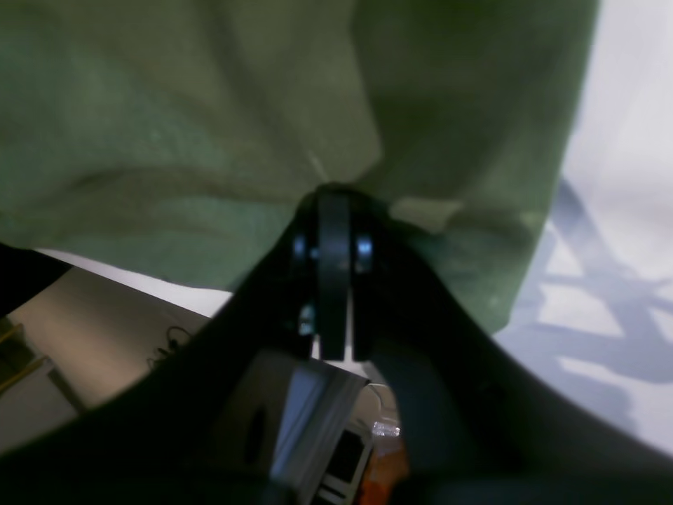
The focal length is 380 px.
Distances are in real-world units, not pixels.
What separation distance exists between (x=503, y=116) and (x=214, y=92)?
76 millimetres

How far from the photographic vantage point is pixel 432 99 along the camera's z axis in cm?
9.0

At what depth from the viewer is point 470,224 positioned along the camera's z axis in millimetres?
101

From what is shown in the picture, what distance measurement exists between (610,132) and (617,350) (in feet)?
0.223

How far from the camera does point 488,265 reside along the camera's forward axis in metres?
0.106

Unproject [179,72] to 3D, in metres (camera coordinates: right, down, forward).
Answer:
(-0.045, -0.051, 0.110)

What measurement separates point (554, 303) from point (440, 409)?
0.068 meters

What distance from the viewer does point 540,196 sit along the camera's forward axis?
93mm

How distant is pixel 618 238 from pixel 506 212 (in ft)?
0.089

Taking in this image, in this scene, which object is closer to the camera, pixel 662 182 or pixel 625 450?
pixel 625 450

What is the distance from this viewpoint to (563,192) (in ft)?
0.298

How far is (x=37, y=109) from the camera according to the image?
5.65 inches

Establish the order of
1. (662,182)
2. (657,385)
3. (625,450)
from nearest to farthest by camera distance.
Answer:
(625,450), (662,182), (657,385)

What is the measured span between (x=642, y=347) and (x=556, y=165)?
63 millimetres

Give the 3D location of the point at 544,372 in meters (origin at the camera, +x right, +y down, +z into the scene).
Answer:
(0.070, 0.040, 0.128)

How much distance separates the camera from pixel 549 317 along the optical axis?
11.4cm

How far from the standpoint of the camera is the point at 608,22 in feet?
0.230

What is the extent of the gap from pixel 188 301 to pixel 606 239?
168 millimetres

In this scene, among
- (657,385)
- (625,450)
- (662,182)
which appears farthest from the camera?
(657,385)

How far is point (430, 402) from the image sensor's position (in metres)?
0.066

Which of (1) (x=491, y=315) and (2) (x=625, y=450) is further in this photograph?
(1) (x=491, y=315)

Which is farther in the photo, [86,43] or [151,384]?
[86,43]

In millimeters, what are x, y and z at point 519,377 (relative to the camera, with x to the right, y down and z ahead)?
(28, 19, 59)
